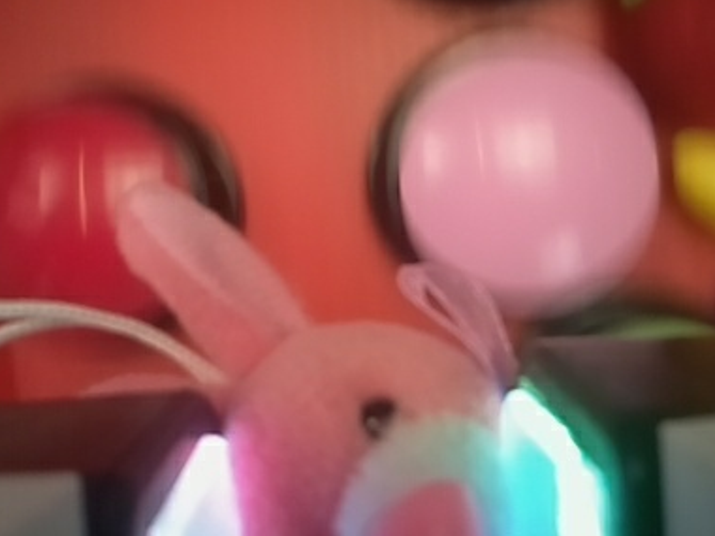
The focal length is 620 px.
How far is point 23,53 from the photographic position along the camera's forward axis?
19.1 cm

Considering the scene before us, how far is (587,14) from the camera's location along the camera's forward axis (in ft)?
0.62

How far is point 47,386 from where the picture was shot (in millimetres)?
207

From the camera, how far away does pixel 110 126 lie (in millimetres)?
169

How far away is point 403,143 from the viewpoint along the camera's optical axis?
0.17m

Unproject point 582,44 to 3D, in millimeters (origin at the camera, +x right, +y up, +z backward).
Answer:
(71, 71, -189)

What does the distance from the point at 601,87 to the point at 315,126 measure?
0.09 metres

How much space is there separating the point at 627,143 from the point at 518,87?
34 millimetres

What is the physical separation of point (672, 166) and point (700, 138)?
0.01 meters

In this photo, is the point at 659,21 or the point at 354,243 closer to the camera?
the point at 659,21

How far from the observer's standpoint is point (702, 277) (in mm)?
201

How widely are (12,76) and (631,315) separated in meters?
0.21

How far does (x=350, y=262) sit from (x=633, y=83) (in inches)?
4.09

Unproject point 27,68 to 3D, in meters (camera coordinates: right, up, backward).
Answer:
(-0.106, 0.063, -0.192)

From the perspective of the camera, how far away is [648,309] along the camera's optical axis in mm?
188

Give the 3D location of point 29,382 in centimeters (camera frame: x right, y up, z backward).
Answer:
(-10.9, -3.8, -20.7)

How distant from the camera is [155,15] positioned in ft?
0.62

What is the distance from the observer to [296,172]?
19.7cm

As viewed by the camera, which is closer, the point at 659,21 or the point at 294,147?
the point at 659,21

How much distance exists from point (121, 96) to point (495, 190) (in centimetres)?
11.3
